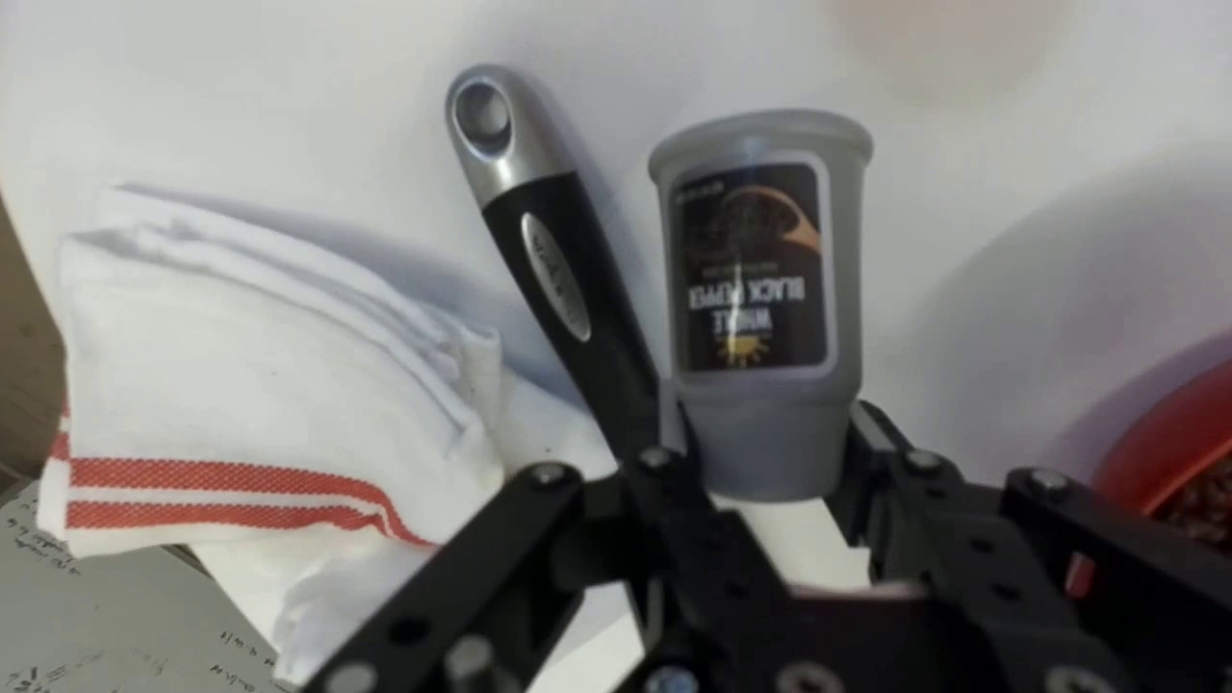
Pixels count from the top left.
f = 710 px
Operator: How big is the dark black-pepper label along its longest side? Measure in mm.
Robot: Roughly 36 millimetres
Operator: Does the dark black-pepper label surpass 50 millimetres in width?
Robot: No
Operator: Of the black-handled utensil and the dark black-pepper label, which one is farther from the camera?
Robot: The black-handled utensil
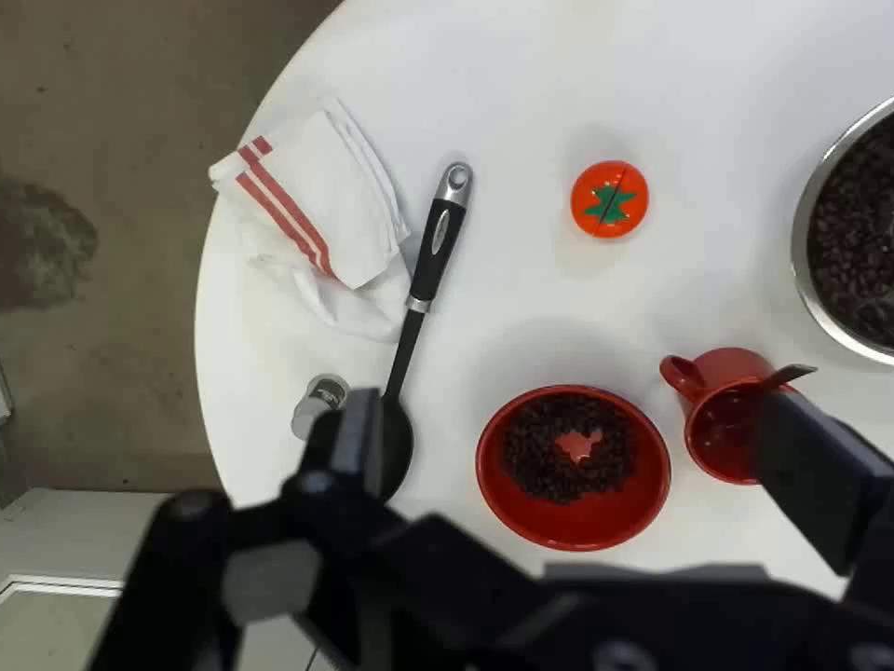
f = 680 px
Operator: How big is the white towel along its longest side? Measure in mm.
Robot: Roughly 198 millimetres
